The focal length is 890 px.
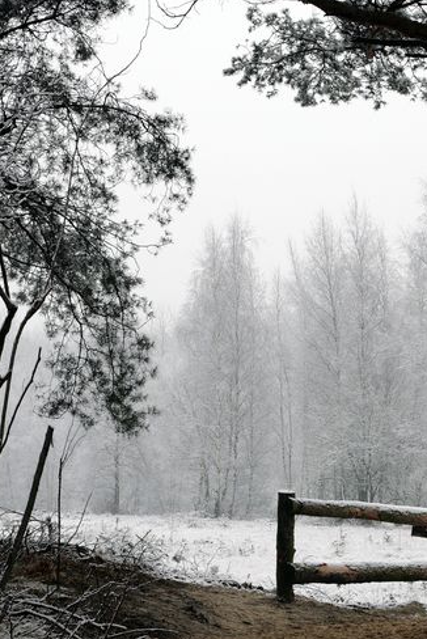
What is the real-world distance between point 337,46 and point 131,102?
86.1 inches

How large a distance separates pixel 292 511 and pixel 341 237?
24.7 metres

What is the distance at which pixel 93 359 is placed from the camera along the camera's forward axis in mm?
9538

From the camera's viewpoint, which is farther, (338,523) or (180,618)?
(338,523)

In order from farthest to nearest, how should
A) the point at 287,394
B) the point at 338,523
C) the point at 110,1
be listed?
the point at 287,394 → the point at 338,523 → the point at 110,1

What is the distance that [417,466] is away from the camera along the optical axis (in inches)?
1322

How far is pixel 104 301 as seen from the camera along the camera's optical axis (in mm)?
9380

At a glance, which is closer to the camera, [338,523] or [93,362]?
[93,362]

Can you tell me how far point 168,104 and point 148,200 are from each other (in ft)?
3.54

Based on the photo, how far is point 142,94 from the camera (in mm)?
9598

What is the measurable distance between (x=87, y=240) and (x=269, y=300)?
137ft

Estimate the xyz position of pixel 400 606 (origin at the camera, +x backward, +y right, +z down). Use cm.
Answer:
(-992, 214, 331)

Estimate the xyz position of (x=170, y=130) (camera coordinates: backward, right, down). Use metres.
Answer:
(-9.62, -0.44, -1.99)

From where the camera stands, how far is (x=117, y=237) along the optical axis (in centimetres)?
925

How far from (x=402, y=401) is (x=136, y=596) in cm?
2452

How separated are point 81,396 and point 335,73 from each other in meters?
4.24

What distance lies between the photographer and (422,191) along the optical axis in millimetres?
27363

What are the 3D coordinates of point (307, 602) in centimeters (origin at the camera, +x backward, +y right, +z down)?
(-935, 101, 305)

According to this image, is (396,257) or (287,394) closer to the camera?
(396,257)

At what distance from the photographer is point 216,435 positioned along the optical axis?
33.2 m

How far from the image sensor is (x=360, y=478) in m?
30.3

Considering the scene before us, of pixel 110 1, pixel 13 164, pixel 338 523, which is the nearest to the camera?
pixel 13 164

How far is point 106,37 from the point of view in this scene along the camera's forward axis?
9035 millimetres
